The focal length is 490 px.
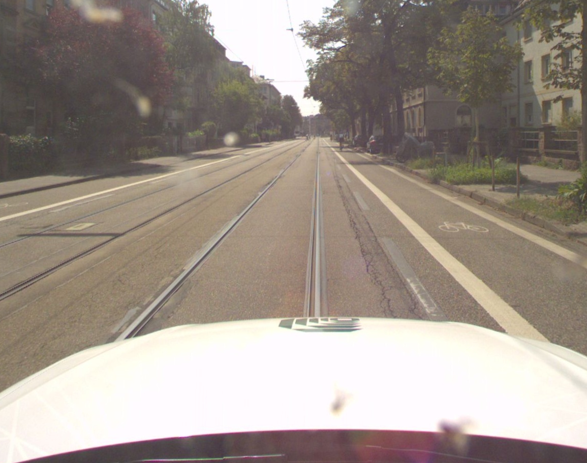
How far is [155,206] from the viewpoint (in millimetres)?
10933

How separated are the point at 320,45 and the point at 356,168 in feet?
40.9

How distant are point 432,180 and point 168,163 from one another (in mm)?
17510

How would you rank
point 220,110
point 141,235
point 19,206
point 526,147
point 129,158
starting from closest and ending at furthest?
point 141,235
point 19,206
point 526,147
point 129,158
point 220,110

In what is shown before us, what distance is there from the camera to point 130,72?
23.8m

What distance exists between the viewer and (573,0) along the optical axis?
30.3 ft

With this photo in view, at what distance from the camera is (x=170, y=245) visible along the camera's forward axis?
7.15m

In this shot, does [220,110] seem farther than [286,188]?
Yes

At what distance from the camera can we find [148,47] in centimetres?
2519

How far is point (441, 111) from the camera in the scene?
38.6 meters

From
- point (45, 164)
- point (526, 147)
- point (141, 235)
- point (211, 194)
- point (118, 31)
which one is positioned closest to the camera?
point (141, 235)

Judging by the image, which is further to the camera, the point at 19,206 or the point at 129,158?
the point at 129,158

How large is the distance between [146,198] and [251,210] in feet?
12.1

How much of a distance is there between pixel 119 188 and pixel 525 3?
39.3 feet

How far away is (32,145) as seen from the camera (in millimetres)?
19011

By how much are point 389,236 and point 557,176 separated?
10268 mm

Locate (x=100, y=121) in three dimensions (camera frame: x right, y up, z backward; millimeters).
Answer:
(-9401, 5361, -23977)

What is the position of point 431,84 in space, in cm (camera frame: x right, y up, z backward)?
(951, 993, -3224)

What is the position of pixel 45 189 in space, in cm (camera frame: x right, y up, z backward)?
(-765, 137, -1566)

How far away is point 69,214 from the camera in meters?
9.98

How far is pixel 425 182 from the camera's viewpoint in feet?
52.8

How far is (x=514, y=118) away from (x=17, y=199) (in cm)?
3387

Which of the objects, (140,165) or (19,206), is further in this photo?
(140,165)
